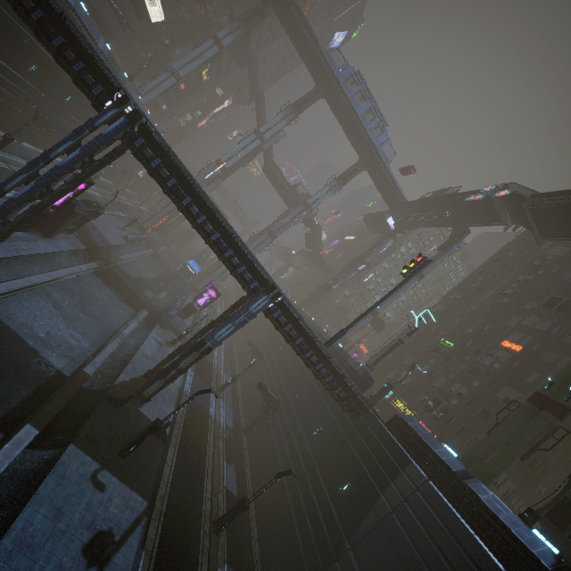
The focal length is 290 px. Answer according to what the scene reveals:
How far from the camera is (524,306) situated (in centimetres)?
3600

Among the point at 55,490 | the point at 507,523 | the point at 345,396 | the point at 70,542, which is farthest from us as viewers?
the point at 345,396

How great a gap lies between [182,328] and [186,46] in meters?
58.2

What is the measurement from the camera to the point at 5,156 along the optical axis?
26656mm

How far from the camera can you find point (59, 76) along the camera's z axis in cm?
2823

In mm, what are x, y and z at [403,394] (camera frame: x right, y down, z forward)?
(14466, 13375, 34938)

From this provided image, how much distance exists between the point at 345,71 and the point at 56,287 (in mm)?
51959

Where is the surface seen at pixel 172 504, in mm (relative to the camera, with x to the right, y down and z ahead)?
(-6217, 12065, 15727)

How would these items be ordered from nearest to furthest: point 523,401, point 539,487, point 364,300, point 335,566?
point 335,566, point 523,401, point 539,487, point 364,300

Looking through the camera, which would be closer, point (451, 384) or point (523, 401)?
point (523, 401)

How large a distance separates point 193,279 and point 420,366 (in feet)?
141

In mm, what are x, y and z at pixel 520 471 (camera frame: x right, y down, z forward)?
(21654, 17134, 26297)

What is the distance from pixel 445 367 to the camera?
117 feet

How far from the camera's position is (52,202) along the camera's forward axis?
18.3m

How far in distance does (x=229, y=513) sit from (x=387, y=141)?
5648 centimetres

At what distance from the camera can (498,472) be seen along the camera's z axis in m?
18.6

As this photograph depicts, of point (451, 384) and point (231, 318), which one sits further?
point (451, 384)

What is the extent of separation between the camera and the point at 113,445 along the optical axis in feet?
49.3

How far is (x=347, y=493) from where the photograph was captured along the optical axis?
19.0 m

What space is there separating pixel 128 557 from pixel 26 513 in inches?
182

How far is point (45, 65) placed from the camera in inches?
1043

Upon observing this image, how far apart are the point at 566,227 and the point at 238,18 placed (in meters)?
62.4

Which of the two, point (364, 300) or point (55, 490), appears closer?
point (55, 490)
